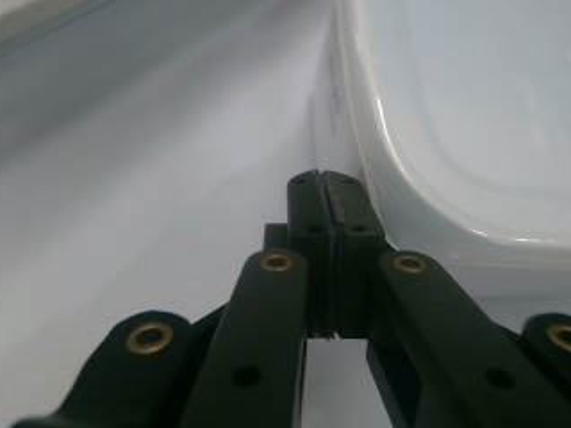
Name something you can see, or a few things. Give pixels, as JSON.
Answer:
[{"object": "white container", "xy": [525, 116]}]

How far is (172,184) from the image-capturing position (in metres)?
0.137

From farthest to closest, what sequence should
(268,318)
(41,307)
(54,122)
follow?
(54,122)
(41,307)
(268,318)

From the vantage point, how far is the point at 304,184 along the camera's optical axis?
10.9 cm

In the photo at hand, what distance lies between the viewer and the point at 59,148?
0.446ft

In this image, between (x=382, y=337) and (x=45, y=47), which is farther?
(x=45, y=47)

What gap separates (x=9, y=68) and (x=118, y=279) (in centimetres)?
9.4

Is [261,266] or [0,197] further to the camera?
[0,197]

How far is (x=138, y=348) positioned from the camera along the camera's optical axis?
0.059 meters

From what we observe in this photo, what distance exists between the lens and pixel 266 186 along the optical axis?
14.3 cm

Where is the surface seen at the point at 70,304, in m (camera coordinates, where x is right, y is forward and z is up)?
(-0.064, 0.116, -0.027)

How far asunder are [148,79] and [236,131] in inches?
1.62

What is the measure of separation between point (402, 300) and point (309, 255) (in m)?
0.025

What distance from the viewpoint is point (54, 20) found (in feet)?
0.490

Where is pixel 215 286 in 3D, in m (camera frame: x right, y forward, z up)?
(-0.023, 0.125, -0.023)

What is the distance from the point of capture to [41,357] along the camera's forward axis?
0.358 ft

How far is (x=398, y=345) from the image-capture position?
7.0 centimetres

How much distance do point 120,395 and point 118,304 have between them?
72mm
